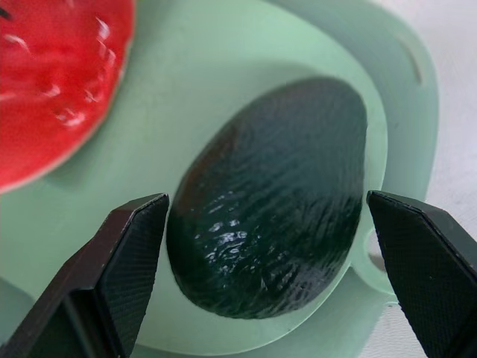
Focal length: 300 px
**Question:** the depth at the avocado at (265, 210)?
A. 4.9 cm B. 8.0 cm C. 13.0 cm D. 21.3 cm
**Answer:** B.

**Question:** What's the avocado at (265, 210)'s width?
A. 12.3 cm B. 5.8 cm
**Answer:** B.

